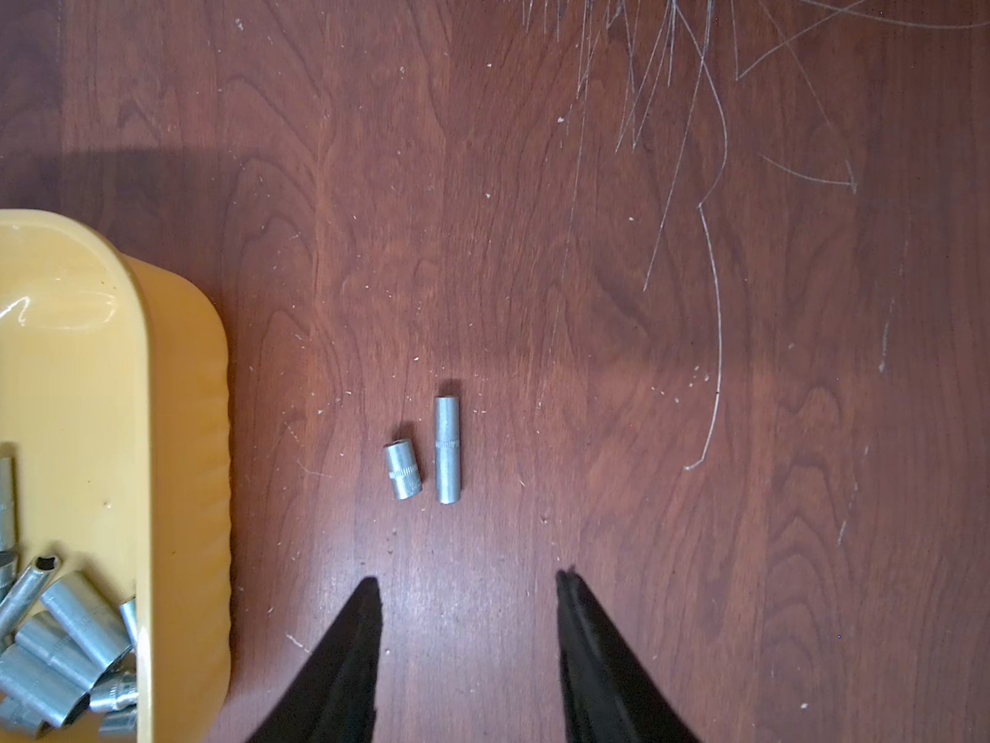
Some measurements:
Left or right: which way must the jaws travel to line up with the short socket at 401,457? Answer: left
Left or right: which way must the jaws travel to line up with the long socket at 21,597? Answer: left
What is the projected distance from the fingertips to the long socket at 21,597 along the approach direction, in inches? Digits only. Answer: 3
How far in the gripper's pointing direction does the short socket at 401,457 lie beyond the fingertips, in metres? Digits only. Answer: 0.09
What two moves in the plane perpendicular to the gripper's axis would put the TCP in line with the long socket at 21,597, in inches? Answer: 9 left; 4 down
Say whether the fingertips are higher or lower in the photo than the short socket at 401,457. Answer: lower
